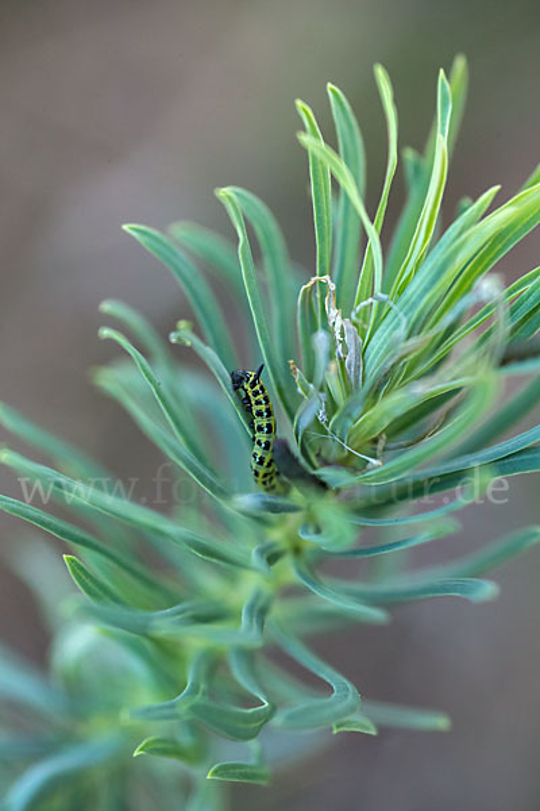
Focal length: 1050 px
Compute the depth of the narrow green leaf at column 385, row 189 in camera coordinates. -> approximately 9.8 cm
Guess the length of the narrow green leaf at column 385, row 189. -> approximately 2.5 cm
